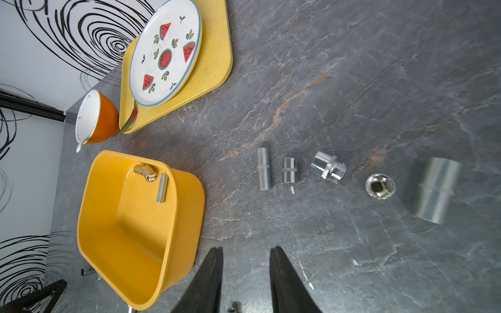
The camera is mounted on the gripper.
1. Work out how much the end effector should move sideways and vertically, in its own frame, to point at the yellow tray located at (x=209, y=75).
0.061 m to the left; 0.070 m up
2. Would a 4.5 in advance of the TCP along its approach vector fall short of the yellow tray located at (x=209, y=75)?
yes
